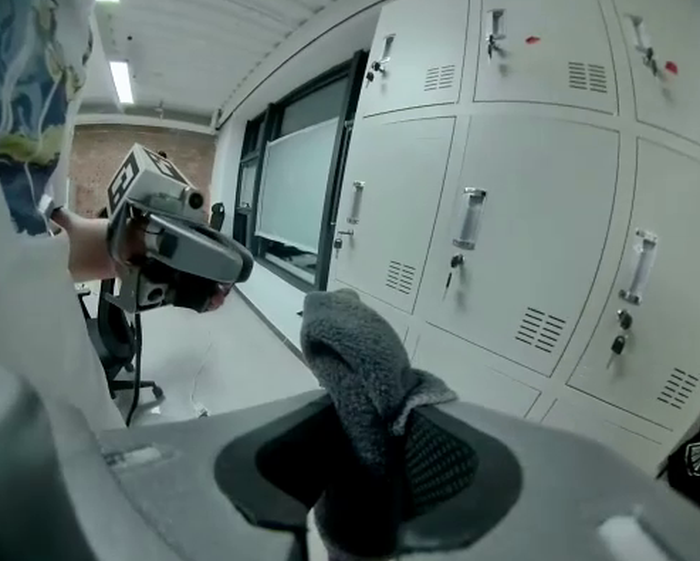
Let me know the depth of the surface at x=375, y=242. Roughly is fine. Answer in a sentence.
The surface at x=375, y=242 sits 51 centimeters from the camera.
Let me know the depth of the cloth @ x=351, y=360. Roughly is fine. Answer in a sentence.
The cloth @ x=351, y=360 sits 8 centimeters from the camera.
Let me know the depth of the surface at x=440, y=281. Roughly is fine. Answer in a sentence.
The surface at x=440, y=281 sits 40 centimeters from the camera.
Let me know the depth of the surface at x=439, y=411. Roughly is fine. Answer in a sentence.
The surface at x=439, y=411 sits 7 centimeters from the camera.
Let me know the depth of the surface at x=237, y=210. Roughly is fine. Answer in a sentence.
The surface at x=237, y=210 sits 351 centimeters from the camera.
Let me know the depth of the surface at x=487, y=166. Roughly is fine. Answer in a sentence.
The surface at x=487, y=166 sits 31 centimeters from the camera.
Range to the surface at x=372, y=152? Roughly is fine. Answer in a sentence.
From the viewpoint of this photo, the surface at x=372, y=152 is 49 centimeters away.
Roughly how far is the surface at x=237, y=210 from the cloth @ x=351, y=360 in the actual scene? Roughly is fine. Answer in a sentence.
The segment joining the surface at x=237, y=210 and the cloth @ x=351, y=360 has a length of 415 centimeters.
